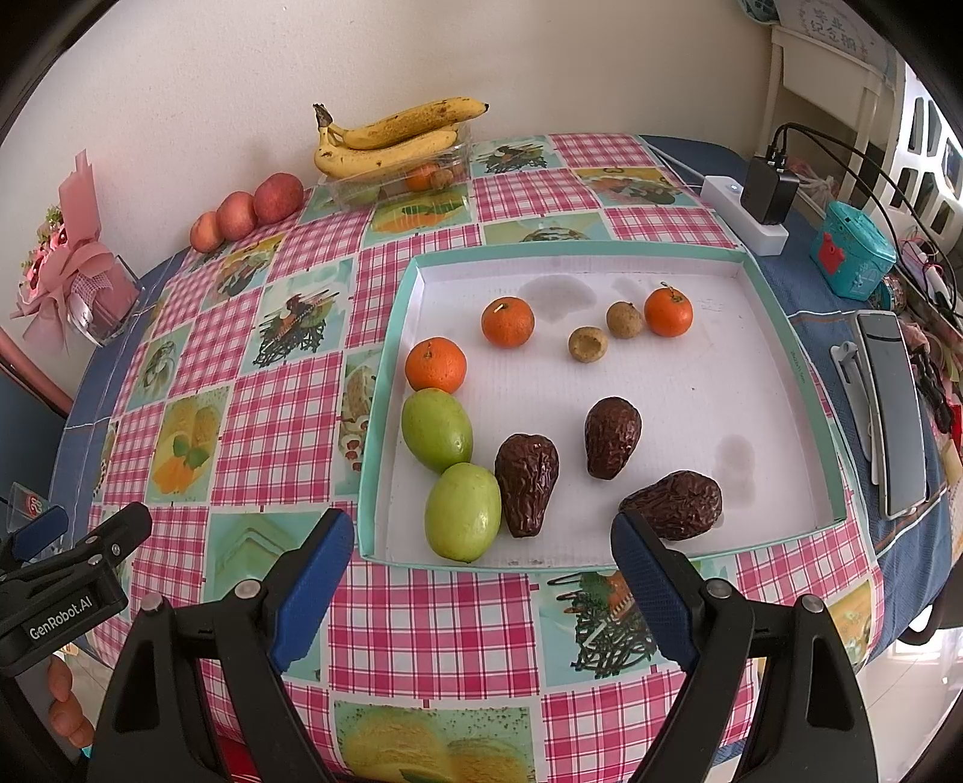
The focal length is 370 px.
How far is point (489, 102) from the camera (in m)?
0.393
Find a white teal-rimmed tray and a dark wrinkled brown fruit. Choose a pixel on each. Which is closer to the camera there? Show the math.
White teal-rimmed tray: at (727, 400), depth ≈ 21.3 cm
Dark wrinkled brown fruit: at (526, 463), depth ≈ 18.9 cm
Compare the depths: 18.9 < 21.3
Closer to the camera: dark wrinkled brown fruit
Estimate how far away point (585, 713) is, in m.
0.141
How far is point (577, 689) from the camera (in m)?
0.150
